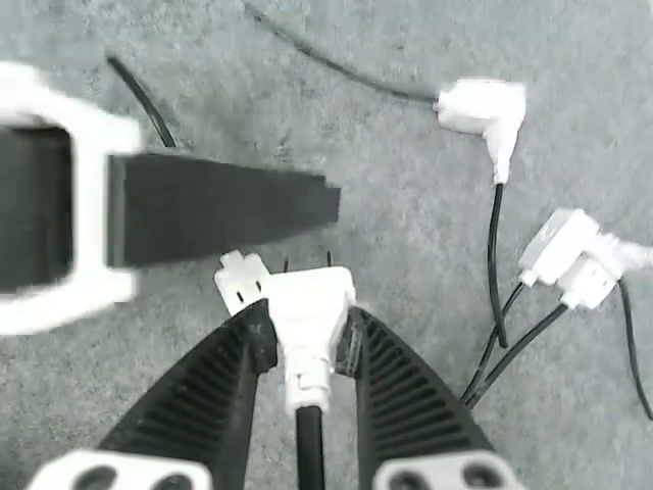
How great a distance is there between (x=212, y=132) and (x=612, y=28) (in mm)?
295

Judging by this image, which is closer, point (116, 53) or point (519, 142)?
point (116, 53)

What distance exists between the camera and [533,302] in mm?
325

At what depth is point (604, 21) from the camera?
1.087ft

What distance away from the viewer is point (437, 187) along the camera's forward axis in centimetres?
30.2

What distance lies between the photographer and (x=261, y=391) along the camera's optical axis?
10.93 inches

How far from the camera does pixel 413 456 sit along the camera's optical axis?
8.2 cm

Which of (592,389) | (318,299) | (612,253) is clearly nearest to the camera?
(318,299)

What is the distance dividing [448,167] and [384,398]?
23.3cm

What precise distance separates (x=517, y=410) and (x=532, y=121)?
0.200 m

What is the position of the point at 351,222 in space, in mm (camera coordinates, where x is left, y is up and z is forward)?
(-10, 15, 289)

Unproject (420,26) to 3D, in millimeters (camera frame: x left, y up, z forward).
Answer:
(-55, 141, 296)

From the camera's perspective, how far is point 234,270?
0.271 metres

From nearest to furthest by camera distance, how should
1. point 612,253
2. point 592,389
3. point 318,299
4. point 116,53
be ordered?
point 318,299, point 116,53, point 612,253, point 592,389

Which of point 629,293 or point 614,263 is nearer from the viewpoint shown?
point 614,263

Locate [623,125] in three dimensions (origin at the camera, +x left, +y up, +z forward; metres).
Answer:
(-0.212, 0.088, 0.338)

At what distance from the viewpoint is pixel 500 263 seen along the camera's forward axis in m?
0.317

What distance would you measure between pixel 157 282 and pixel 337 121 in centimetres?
14.3

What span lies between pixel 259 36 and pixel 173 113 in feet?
0.225

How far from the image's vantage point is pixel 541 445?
1.074 feet

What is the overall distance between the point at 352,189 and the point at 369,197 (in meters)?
0.012

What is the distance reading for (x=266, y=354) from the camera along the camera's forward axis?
0.118 meters
